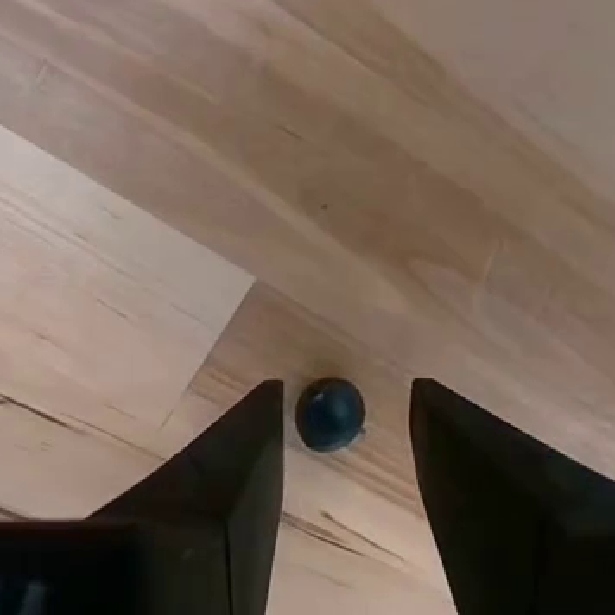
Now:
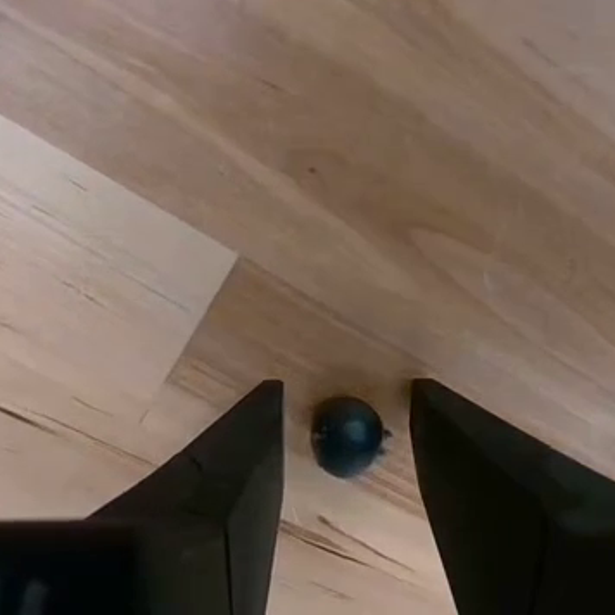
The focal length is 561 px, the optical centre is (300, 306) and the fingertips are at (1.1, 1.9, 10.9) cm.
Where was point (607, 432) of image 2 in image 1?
[580, 436]
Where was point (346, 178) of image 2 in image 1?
[354, 214]
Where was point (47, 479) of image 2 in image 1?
[78, 476]
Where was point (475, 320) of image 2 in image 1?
[464, 338]
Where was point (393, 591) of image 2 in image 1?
[388, 581]
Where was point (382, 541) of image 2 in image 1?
[379, 534]
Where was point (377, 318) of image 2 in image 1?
[377, 334]
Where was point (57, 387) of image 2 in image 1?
[88, 393]
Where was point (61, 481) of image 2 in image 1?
[90, 478]
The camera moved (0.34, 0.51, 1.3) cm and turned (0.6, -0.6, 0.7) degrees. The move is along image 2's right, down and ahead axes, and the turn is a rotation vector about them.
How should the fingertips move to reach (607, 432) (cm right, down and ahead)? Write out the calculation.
In image 1: (580, 436)
Lens distortion: small
Corrected for the turn = (580, 436) rotated by (-0.6, 0.6, -0.7) degrees = (590, 439)
Shift in x = 590 - 607 = -17 px
Pixels from centre = 590 - 300 = 290 px
Depth = (focal length * move right - pixels from centre * move ahead) / shift = (561 * 0.34 - 290 * 1.3) / (-17) = (190.74 - 377) / (-17) = -186.26 / (-17) = 11.0 cm
Right of the camera = (x - centre x) * depth / focal length = (607 - 300) * 11.0 / 561 = 6.0 cm
Down from the camera = (y - centre y) * depth / focal length = (432 - 306) * 11.0 / 561 = 2.5 cm
Offset = (right, down, depth) - fingertips = (6.0, 2.5, 11.0) - (1.1, 1.9, 10.9) = (4.9, 0.6, 0.1) cm
If I closed now, would that point be between the fingertips? maybe
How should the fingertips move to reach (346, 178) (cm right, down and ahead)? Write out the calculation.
In image 1: (354, 214)
Lens distortion: small
Corrected for the turn = (354, 214) rotated by (-0.6, 0.6, -0.7) degrees = (359, 219)
Shift in y = 219 - 178 = 41 px
Pixels from centre = 219 - 306 = -87 px
Depth = (focal length * move down - pixels from centre * move ahead) / shift = (561 * 0.51 - (-87) * 1.3) / 41 = (286.11 - (-113.1)) / 41 = 399.21 / 41 = 9.7 cm
Right of the camera = (x - centre x) * depth / focal length = (346 - 300) * 9.7 / 561 = 0.8 cm
Down from the camera = (y - centre y) * depth / focal length = (178 - 306) * 9.7 / 561 = -2.2 cm
Offset = (right, down, depth) - fingertips = (0.8, -2.2, 9.7) - (1.1, 1.9, 10.9) = (-0.3, -4.1, -1.2) cm
If I closed now, would that point be between the fingertips? no
